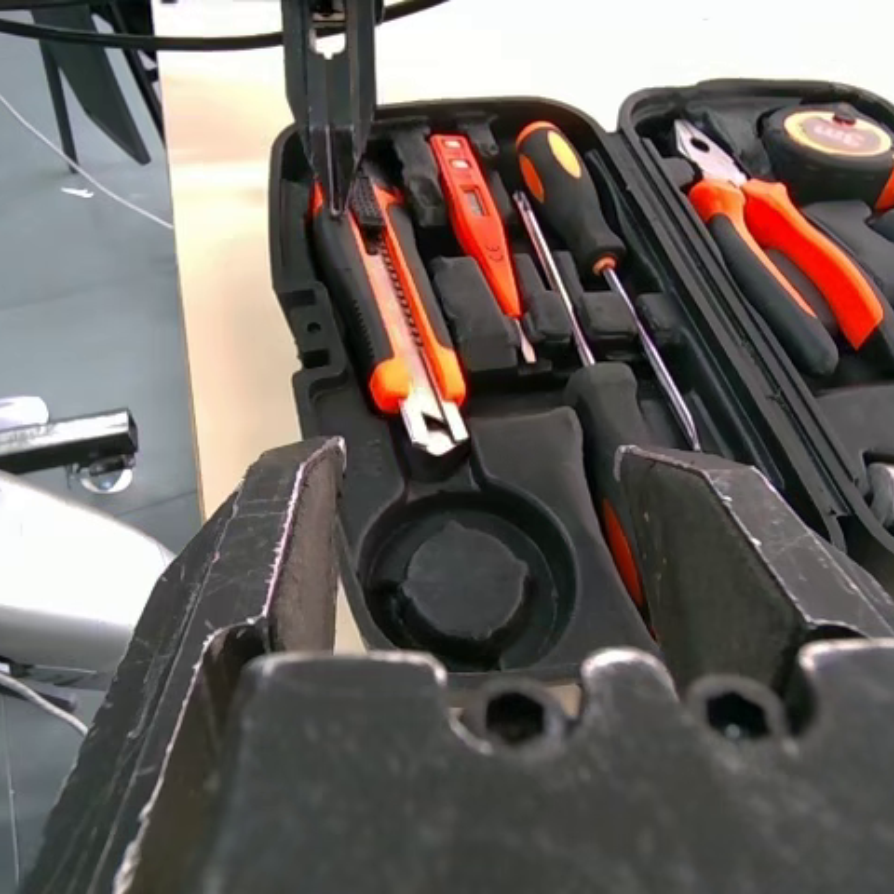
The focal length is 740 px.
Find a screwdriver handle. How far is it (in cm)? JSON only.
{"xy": [555, 172], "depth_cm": 29.6}
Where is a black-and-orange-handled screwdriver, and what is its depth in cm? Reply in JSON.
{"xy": [475, 218], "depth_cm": 28.0}
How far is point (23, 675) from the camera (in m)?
0.38
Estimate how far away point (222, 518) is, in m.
0.07
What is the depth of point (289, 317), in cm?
24.1
